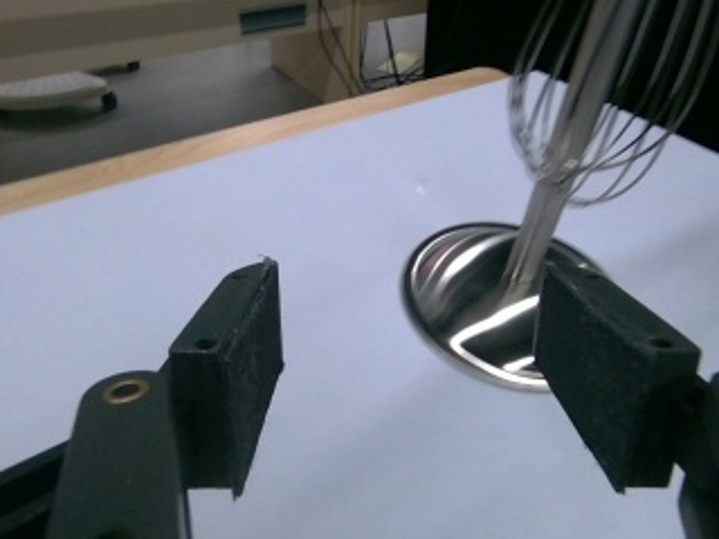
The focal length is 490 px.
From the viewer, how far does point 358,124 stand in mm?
482

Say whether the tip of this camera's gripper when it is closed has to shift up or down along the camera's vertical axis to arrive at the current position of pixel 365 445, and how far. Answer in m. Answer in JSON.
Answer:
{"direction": "down", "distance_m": 0.080}

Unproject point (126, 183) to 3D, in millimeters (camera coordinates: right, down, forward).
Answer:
(-188, -70, 393)

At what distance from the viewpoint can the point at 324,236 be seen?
35.5 centimetres

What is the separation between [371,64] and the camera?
6.503ft

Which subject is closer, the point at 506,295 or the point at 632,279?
the point at 506,295

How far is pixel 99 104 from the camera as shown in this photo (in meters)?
1.805

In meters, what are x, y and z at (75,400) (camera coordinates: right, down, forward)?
(-0.147, 0.068, 0.251)

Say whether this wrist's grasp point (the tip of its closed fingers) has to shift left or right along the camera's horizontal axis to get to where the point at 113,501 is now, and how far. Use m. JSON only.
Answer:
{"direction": "left", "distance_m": 0.034}

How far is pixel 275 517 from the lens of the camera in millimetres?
216

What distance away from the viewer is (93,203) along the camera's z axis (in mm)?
371

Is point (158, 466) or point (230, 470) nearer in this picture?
point (158, 466)

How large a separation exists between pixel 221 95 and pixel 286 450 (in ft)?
6.267

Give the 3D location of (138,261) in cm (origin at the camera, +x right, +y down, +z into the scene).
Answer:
(-14.9, -0.5, 32.7)

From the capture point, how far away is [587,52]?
0.701 ft

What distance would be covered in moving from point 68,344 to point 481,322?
241mm

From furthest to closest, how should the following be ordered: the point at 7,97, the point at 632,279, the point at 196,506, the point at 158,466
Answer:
the point at 7,97, the point at 632,279, the point at 196,506, the point at 158,466

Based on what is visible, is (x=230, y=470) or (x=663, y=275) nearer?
(x=230, y=470)

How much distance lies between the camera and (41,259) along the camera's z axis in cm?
32.5

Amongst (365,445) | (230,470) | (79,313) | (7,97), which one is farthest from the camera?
(7,97)

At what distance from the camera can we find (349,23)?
62.14 inches

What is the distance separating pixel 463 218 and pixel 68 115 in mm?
1848

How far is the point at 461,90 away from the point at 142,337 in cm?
46.5

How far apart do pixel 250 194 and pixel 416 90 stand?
0.937 ft

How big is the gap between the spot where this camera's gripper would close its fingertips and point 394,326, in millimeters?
186

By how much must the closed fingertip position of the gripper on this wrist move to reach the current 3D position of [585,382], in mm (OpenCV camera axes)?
(30, 12, -28)

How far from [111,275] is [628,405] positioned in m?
0.316
